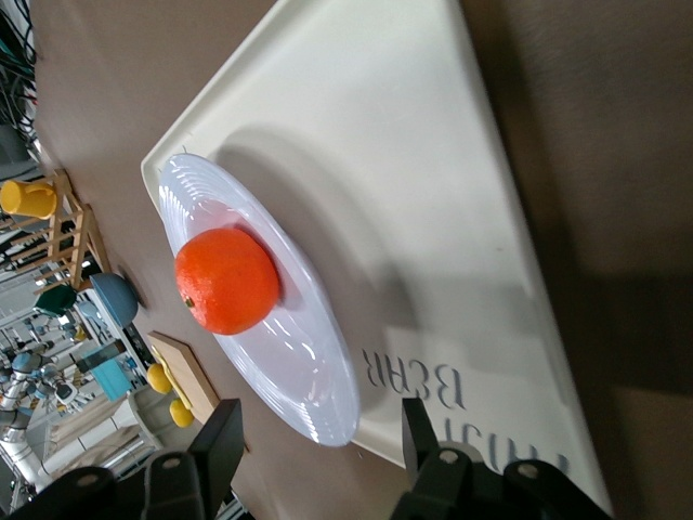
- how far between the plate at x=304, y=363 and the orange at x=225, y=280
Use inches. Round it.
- About 4 in.
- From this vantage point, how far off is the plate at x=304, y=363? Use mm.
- About 327 mm.
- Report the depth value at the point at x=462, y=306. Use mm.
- About 184 mm.
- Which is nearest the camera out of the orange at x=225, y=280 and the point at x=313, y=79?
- The point at x=313, y=79.
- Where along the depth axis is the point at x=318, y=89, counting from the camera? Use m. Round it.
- About 0.19 m.
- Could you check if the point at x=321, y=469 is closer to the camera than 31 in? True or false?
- True.
